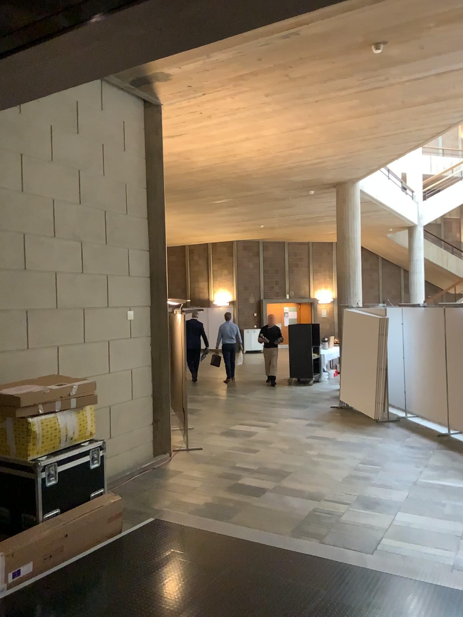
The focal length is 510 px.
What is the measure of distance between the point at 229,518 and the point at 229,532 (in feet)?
0.53

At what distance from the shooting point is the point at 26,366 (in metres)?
4.37

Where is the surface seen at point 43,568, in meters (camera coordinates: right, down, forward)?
(-1.44, 1.99, 3.91)

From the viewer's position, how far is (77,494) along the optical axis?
452 cm

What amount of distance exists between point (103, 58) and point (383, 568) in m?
3.91

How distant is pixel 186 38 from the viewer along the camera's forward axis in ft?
5.64

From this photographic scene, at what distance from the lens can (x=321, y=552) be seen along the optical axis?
13.7ft

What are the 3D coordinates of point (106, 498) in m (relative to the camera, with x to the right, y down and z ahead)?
(-1.12, 1.71, 4.57)

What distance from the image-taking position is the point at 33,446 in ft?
14.1

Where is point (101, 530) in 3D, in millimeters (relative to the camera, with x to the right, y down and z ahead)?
(-1138, 1940, 4461)

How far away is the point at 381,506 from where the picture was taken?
16.3 ft

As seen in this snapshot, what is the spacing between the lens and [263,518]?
15.7ft

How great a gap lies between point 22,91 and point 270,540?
3927 millimetres

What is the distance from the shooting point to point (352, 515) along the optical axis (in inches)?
189

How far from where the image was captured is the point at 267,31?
1.69 meters

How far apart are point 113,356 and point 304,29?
380 cm
